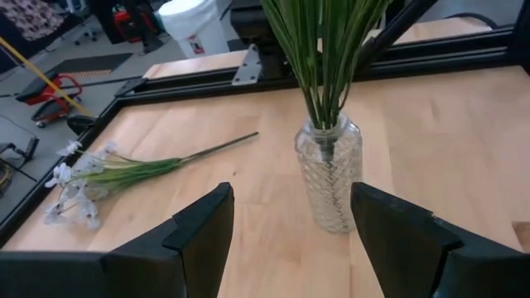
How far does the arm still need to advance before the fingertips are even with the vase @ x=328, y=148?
Looks like 0.094 m.
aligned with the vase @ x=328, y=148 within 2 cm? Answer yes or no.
No
